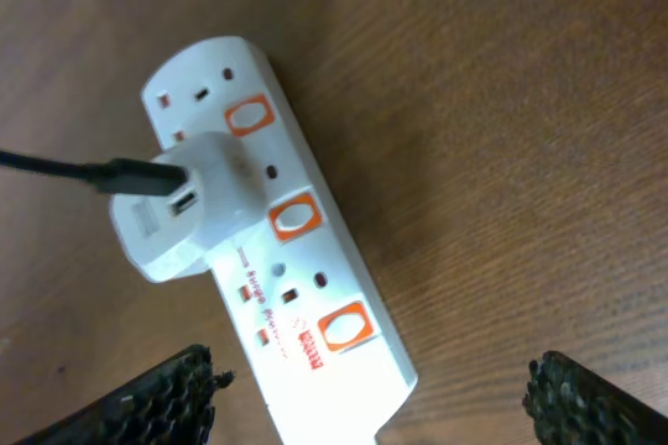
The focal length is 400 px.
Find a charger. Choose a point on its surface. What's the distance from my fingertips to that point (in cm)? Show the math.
Where the fingertips would meet: at (377, 368), depth ≈ 9.5 cm
Charger: at (172, 228), depth ≈ 16.4 cm
Ahead = object depth - fingertip depth = 16.4 - 9.5 = 6.9 cm
Right of the fingertips ≈ -8.4 cm
Down from the fingertips ≈ -3.2 cm
Distance = sqrt(ahead^2 + right^2 + down^2) = sqrt(6.9^2 + (-8.4)^2 + (-3.2)^2) = 11.3 cm
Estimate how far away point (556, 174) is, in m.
0.170
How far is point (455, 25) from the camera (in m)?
0.185
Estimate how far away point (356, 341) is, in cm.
17.4
